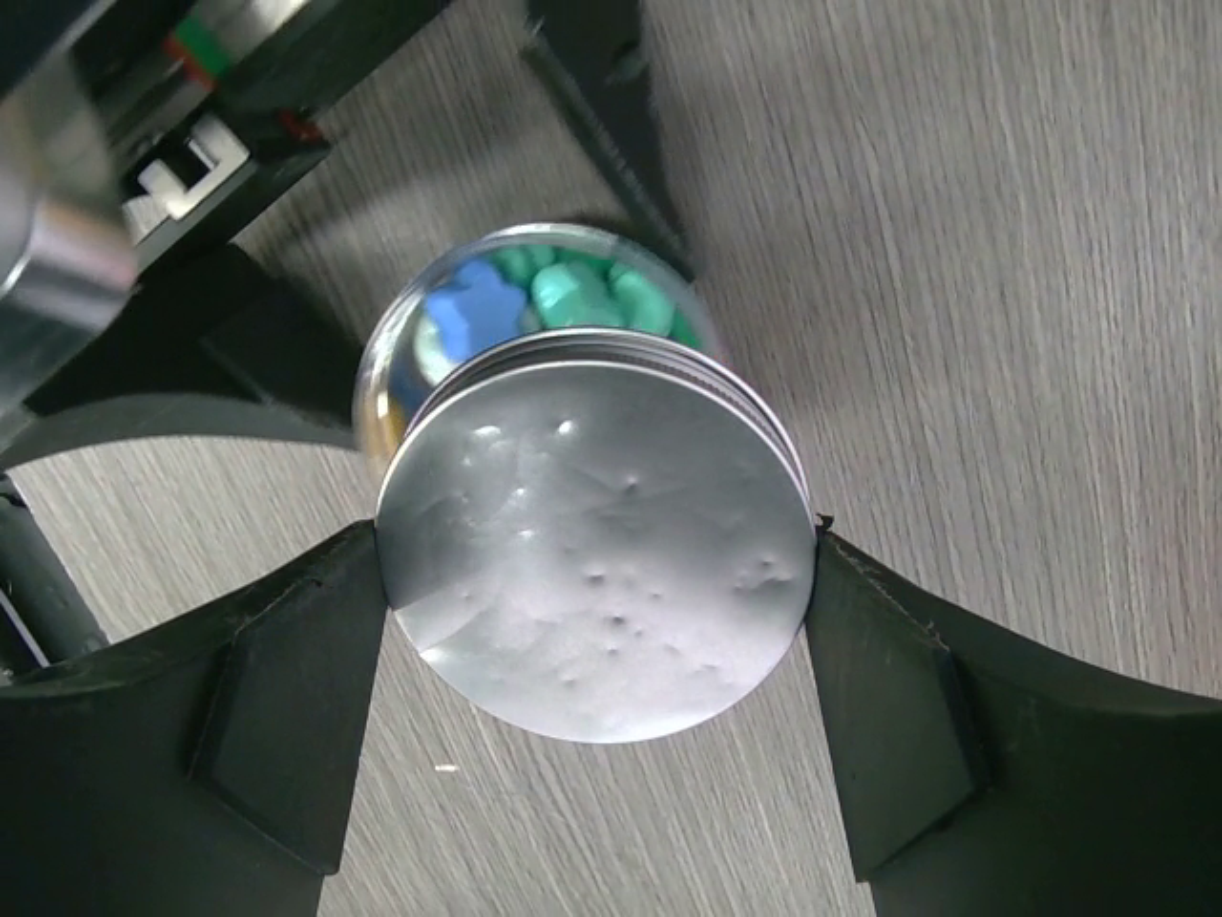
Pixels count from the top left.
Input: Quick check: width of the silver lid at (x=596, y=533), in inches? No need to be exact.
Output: 3 in
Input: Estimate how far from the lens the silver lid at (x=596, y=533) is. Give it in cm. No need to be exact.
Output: 13 cm
